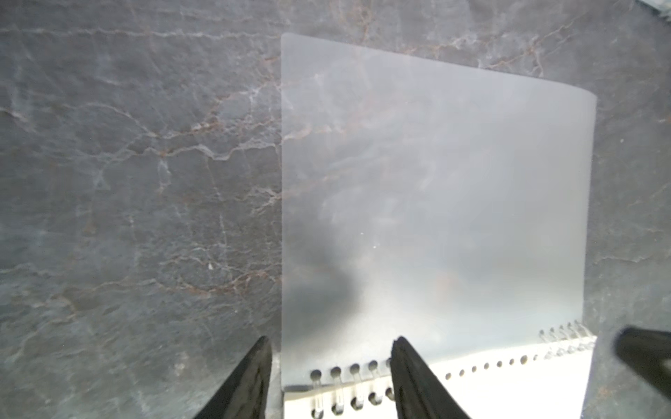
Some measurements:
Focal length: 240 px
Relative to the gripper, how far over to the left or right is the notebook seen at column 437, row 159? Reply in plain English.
About 56 millimeters right.
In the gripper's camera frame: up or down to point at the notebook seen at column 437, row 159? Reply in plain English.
The answer is up.
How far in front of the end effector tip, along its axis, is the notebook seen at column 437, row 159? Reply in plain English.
Around 62 millimeters forward.
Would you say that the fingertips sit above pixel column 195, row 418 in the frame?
Yes.
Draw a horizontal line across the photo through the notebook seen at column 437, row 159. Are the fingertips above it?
No.
